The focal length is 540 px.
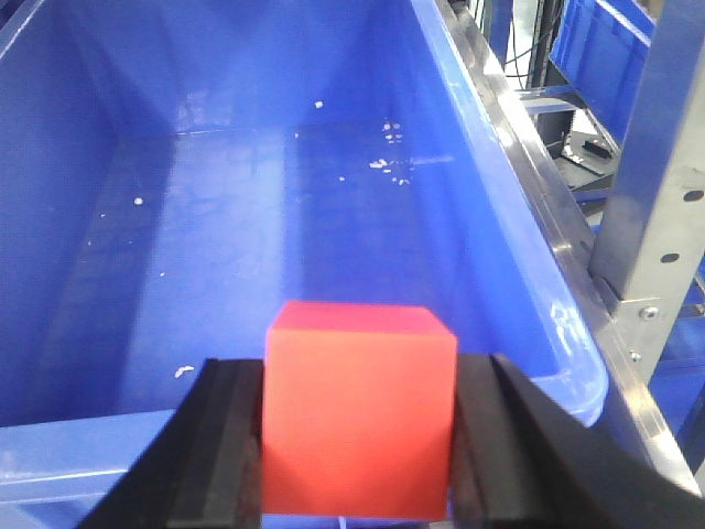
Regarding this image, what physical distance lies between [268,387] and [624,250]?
359 millimetres

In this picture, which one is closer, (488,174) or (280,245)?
(488,174)

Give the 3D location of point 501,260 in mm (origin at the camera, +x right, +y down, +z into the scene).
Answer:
(73, 7, 270)

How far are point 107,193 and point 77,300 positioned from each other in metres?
0.14

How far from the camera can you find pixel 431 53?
397mm

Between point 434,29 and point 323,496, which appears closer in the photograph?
point 323,496

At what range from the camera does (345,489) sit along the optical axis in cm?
9.9

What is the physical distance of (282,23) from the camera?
0.55 meters

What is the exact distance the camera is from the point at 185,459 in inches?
3.10

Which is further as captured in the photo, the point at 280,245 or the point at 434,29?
the point at 280,245

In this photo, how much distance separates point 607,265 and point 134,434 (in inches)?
13.76

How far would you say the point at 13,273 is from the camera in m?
0.40

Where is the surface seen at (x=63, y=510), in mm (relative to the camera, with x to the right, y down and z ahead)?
(-131, 119, 247)

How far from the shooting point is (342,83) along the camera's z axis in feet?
1.97

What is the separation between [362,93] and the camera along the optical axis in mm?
611

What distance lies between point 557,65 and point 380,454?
3.753ft

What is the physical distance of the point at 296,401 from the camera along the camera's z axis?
0.10 meters

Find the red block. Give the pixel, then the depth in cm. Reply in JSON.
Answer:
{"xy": [359, 408], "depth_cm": 9.5}
